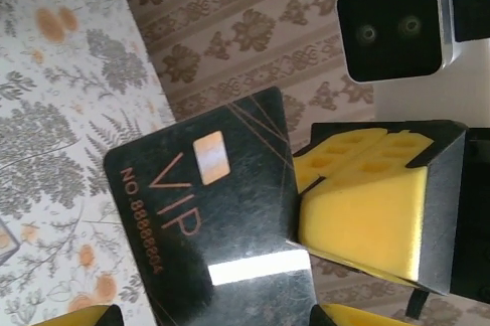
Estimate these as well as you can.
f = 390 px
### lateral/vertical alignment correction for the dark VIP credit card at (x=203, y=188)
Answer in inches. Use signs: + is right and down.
[-0.1, -1.2]

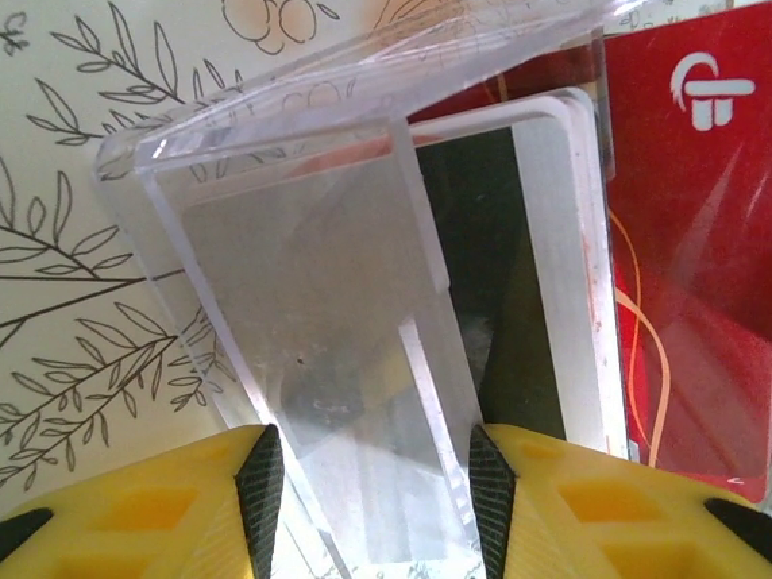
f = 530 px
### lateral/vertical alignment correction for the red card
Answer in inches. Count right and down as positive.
[2.1, -1.7]

